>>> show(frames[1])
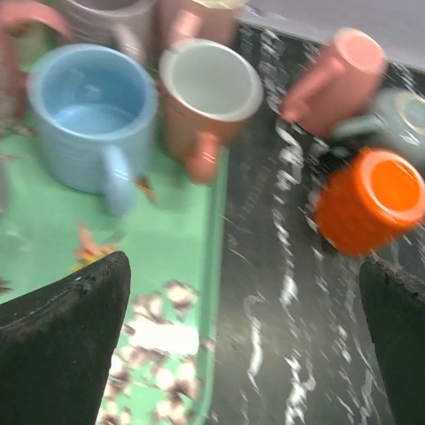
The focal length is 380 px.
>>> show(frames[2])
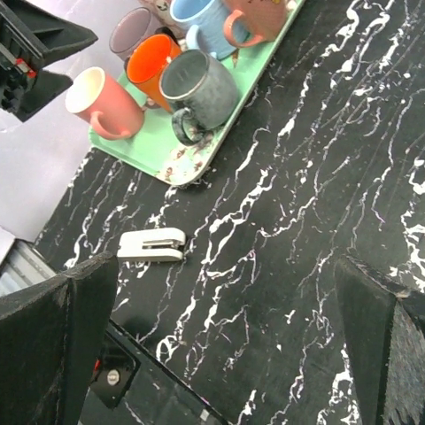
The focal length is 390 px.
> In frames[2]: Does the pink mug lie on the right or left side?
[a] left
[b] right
a
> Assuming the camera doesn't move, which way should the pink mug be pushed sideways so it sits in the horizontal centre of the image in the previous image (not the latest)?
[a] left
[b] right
a
